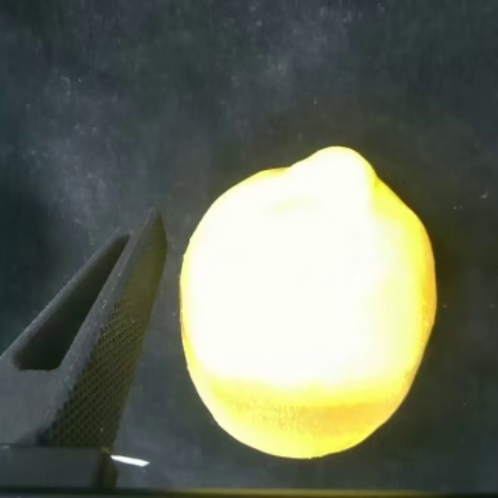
The width across the yellow lemon located at <307, 271> works out to 6 cm.
